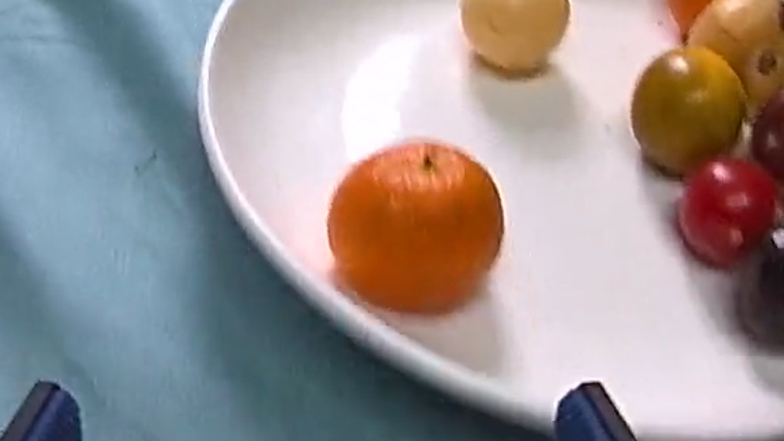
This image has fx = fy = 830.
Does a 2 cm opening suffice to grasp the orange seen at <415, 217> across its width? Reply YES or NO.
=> NO
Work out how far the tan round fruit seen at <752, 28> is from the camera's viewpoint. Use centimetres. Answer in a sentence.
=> The depth of the tan round fruit seen at <752, 28> is 25.1 cm.
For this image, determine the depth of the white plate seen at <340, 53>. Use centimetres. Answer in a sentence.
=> Looking through the camera, the white plate seen at <340, 53> is about 28.9 cm away.
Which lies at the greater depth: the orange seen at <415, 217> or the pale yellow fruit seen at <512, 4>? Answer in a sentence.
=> Of the orange seen at <415, 217> and the pale yellow fruit seen at <512, 4>, the more distant from the viewpoint is the pale yellow fruit.
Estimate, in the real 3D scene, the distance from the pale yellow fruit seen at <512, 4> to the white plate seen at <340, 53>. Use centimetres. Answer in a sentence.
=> The white plate seen at <340, 53> lies at a distance from the pale yellow fruit seen at <512, 4> of about 6.3 cm.
